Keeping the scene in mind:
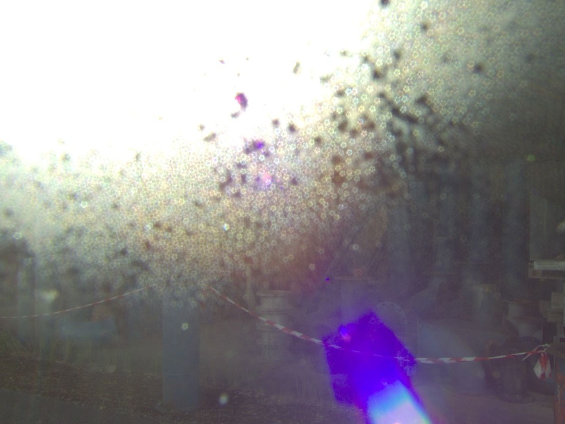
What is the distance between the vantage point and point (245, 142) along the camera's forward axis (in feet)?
56.4

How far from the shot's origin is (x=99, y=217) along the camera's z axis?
7.75 metres

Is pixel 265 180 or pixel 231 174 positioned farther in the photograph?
pixel 265 180

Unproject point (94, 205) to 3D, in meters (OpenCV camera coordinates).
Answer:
(-2.68, -0.09, 7.11)

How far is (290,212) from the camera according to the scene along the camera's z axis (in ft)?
67.7

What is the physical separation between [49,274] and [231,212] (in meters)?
12.7

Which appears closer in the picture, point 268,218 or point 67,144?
point 67,144

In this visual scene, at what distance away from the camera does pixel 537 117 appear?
1304cm

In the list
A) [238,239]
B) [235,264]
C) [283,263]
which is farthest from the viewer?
[238,239]

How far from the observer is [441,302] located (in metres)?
6.29

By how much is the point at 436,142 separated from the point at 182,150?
31.3 ft

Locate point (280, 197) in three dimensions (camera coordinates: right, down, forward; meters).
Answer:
(-0.04, -0.60, 20.90)

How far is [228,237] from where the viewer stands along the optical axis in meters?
18.9

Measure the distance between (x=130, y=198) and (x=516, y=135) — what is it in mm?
11498

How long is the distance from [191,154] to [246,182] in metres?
2.42

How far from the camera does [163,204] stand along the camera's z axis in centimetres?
1620

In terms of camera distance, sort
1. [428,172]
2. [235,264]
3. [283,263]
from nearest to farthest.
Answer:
[235,264] → [283,263] → [428,172]

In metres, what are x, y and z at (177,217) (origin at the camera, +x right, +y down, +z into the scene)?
(-3.54, 0.18, 16.77)

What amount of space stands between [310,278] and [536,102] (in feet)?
22.9

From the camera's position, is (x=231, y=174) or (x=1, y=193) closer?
(x=1, y=193)

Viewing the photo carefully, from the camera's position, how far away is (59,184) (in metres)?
12.8

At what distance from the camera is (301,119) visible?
46.7 ft

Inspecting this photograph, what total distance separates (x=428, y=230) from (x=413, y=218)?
3.06ft
